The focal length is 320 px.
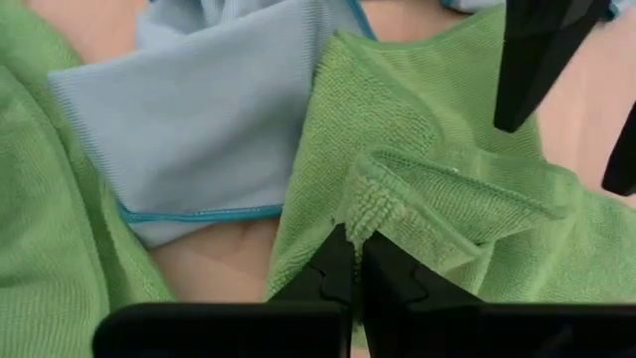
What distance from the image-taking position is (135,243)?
5.98 inches

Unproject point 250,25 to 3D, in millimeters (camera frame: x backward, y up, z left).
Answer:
(-146, 71, 31)

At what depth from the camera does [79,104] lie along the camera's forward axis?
13.5cm

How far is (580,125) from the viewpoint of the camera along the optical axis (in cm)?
25.2

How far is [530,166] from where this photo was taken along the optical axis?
0.20 m

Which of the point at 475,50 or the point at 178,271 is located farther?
the point at 475,50

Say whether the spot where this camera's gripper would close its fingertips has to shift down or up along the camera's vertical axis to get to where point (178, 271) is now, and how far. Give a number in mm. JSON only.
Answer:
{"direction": "down", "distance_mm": 29}

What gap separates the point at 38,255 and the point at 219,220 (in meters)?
0.08

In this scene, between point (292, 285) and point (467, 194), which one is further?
point (467, 194)

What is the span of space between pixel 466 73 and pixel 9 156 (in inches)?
10.29

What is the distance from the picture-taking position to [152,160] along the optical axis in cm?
14.5

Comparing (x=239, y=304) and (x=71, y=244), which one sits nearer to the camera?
(x=239, y=304)

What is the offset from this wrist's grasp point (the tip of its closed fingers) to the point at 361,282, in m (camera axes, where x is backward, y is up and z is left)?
(0.020, -0.010, -0.001)

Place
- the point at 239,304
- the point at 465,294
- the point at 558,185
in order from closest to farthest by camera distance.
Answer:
the point at 239,304 → the point at 465,294 → the point at 558,185

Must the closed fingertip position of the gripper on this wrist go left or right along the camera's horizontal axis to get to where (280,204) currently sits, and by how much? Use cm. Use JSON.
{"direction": "left", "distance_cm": 3.1}

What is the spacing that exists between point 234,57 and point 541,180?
191mm

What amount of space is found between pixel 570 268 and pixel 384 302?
19.5 cm

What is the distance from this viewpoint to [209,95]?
146 millimetres

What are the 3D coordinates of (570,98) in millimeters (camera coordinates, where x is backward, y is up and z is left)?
(-256, 66, -202)

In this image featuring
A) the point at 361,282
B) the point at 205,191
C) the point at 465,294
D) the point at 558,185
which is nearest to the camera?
the point at 465,294

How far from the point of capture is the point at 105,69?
13.6 cm

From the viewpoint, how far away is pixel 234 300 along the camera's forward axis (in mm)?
171

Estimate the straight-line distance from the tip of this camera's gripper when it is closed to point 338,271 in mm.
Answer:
40

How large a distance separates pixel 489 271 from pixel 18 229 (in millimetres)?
241

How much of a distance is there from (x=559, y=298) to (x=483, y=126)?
4.55 inches

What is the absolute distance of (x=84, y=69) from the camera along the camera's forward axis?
0.441 ft

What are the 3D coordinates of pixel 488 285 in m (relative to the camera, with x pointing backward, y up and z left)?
(-0.187, -0.061, -0.099)
